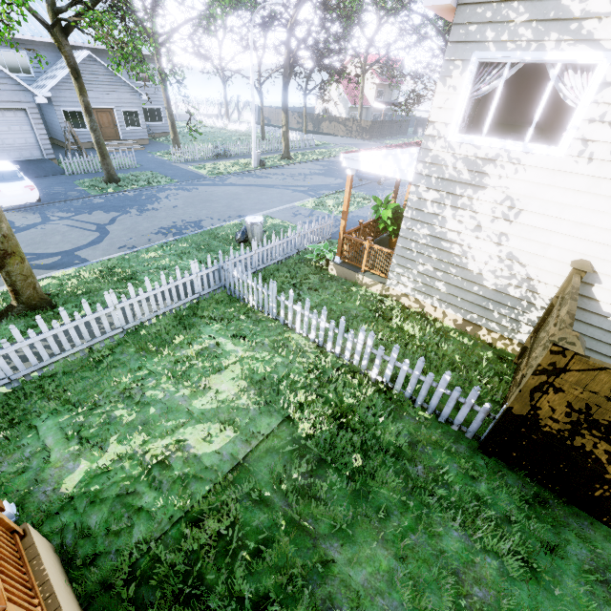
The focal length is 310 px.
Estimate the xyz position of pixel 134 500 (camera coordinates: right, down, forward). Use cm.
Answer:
(-234, 267, 418)

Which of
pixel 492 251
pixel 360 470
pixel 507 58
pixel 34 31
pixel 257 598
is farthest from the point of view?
pixel 34 31

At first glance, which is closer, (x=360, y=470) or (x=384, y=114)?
(x=360, y=470)

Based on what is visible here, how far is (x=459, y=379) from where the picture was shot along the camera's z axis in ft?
20.6

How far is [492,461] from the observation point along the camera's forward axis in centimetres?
498

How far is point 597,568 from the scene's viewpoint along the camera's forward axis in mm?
3910

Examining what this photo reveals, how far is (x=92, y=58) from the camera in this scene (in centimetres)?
2105

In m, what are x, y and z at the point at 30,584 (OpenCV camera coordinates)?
(-2.48, 2.51, 2.75)

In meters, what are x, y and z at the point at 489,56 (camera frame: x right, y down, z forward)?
(3.22, -4.35, 5.35)

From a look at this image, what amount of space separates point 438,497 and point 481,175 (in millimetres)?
5895

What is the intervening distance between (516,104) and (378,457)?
9.37 meters

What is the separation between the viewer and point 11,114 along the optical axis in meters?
16.0

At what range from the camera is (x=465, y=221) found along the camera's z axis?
665 cm

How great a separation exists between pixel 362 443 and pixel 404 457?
68 cm

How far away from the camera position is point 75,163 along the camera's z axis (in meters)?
17.3

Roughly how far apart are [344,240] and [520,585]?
7859 mm

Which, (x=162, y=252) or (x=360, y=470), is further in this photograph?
(x=162, y=252)

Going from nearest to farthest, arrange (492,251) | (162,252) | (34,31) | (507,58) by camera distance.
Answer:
(507,58), (492,251), (162,252), (34,31)

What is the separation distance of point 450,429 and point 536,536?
1.68 metres

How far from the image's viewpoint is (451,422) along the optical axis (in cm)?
539

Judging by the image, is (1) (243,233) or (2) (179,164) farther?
(2) (179,164)

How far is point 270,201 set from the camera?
52.9 feet

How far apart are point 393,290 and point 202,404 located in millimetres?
5748
